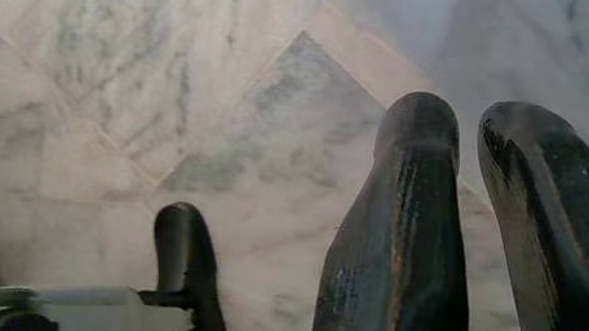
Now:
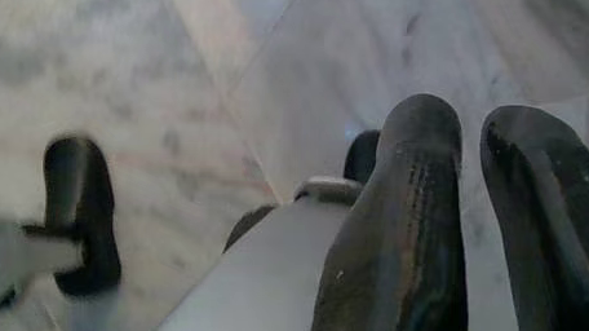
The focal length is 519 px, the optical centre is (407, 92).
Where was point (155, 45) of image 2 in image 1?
[337, 111]
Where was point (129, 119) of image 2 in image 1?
[335, 188]
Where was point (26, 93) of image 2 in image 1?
[234, 194]
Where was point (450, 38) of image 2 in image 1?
out of view
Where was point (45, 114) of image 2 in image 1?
[257, 208]
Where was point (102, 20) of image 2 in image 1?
[282, 104]
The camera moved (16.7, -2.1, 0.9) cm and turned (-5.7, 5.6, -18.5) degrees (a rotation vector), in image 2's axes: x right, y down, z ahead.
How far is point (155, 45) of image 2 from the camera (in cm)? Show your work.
Match in image 1: (337, 111)
Lens distortion: small
Corrected for the turn = (337, 111) rotated by (5.7, -5.6, 18.5) degrees = (291, 28)
Disparity in x = 291 − 155 = 136 px
Pixels from centre = 291 − 407 = -116 px
Depth = (focal length × move right − pixels from centre × move ahead) / disparity = (519 × 16.7 − (-116) × 0.9) / 136 = (8667.3 − (-104.4)) / 136 = 8771.7 / 136 = 64.5 cm
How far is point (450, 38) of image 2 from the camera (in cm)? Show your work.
Match in image 1: out of view, so can't triangulate
Estimated depth ≈ 63.8 cm
